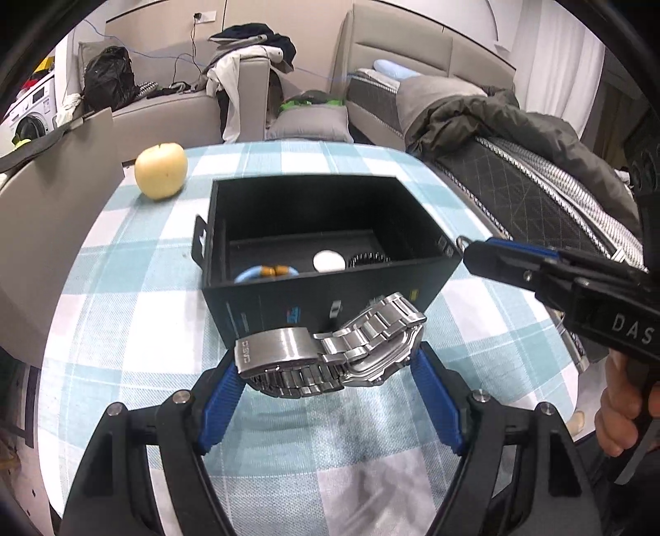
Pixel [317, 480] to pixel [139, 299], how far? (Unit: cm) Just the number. 20.2
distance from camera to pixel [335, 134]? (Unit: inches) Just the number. 48.4
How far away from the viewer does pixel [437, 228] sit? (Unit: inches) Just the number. 7.4
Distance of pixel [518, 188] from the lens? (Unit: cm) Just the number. 48.9
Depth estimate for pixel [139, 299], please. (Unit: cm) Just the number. 17.9
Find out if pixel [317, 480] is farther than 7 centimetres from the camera yes
